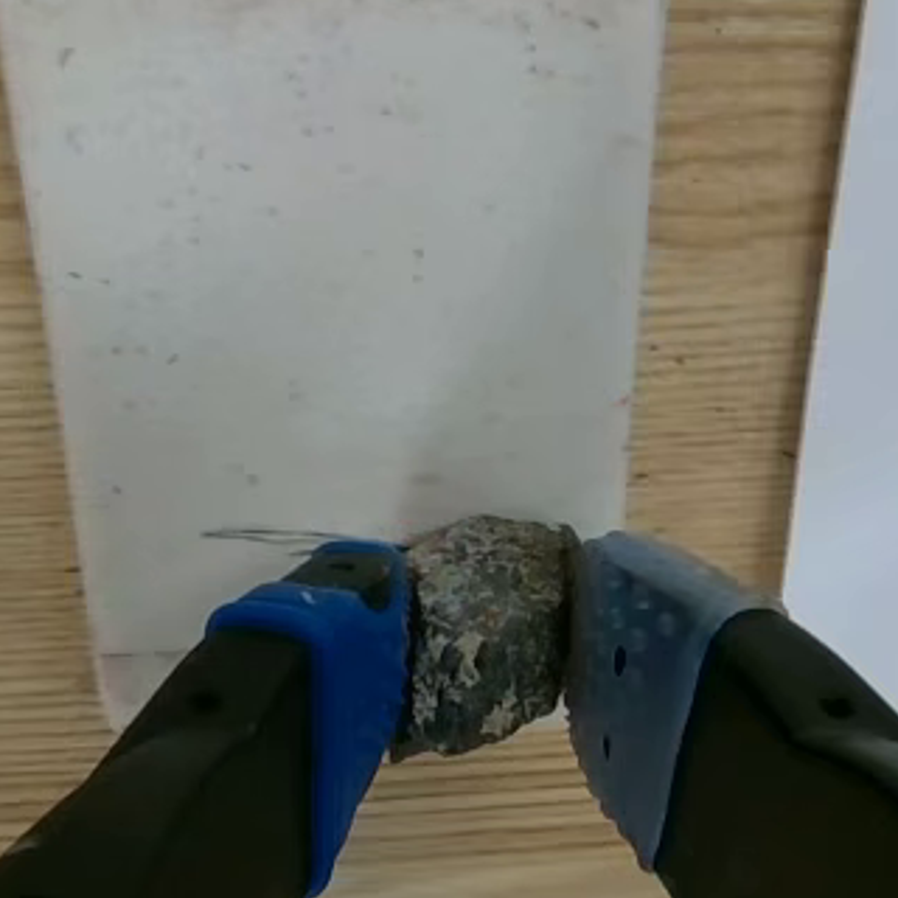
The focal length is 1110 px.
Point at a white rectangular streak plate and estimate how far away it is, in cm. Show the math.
Pixel: (332, 127)
Edge pixels: (46, 304), (635, 304)
Apparent size = 635 - 46 = 589 px
Real size ≈ 5.8 cm
Depth = focal length * real size / apparent size = 1110 * 5.8 / 589 = 10.9 cm
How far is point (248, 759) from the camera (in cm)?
10.1
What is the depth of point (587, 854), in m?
0.162
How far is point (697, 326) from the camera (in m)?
0.125
